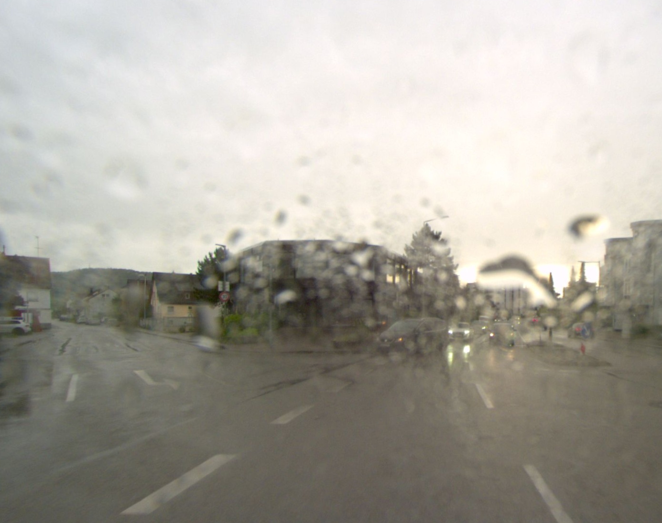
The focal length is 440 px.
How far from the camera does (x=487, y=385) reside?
10059mm

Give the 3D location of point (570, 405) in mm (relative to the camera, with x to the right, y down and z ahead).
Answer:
(4559, 2691, 7273)

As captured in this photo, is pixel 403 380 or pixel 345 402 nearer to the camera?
pixel 345 402

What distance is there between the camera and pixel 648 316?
42173 mm

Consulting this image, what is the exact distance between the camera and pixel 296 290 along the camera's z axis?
1453 inches

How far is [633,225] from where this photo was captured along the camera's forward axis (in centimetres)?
4306

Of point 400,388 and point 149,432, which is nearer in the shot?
point 149,432

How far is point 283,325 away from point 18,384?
996 inches

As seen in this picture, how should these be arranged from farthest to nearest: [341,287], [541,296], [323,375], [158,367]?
1. [341,287]
2. [541,296]
3. [158,367]
4. [323,375]

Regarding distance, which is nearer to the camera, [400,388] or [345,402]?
[345,402]

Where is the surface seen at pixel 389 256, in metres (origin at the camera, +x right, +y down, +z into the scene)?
(5.40, -0.39, 38.33)

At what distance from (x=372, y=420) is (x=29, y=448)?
15.3 feet

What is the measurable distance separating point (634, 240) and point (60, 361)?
52973mm

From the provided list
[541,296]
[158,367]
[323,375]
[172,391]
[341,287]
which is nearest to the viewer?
[172,391]

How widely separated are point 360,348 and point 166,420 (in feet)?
50.1

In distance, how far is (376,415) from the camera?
7.42m

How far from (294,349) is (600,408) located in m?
17.2

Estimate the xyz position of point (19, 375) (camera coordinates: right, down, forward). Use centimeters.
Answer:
(-921, 364, 1546)

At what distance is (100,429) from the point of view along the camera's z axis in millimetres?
7496

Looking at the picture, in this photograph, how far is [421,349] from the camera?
19135mm

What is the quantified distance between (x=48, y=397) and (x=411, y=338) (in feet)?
41.0

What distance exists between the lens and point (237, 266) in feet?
148

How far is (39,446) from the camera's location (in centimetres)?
672
